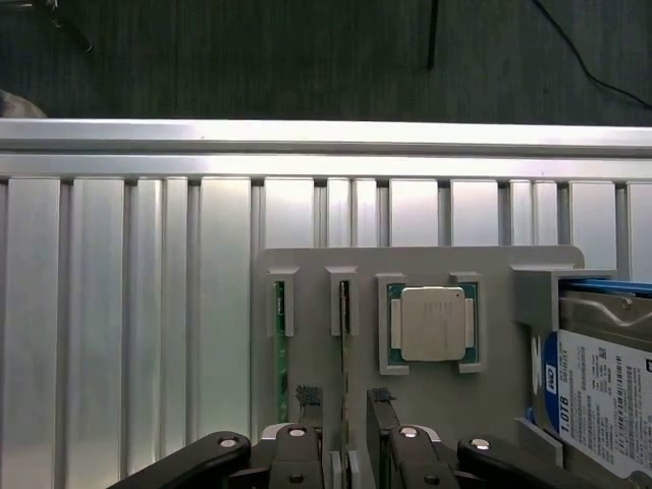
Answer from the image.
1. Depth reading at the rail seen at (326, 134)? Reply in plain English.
0.257 metres from the camera.
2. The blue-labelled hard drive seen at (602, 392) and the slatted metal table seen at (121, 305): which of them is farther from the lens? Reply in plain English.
The slatted metal table, it's more distant.
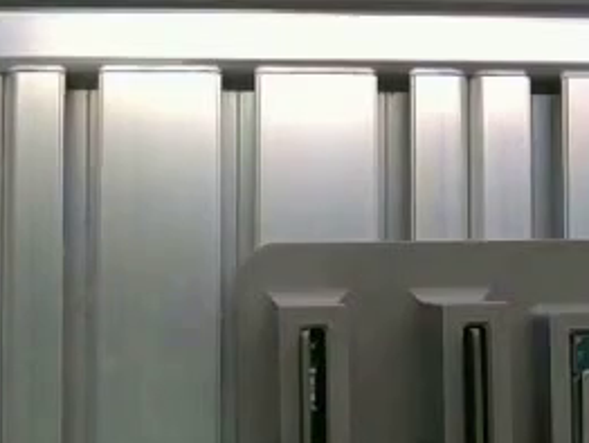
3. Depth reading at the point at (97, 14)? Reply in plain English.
0.226 metres from the camera.
